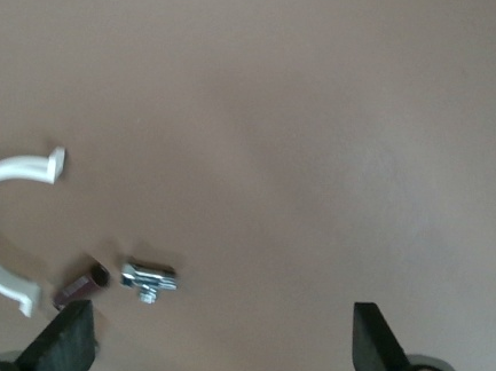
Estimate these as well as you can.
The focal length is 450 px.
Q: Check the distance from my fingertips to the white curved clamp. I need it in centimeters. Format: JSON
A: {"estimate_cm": 34.5}
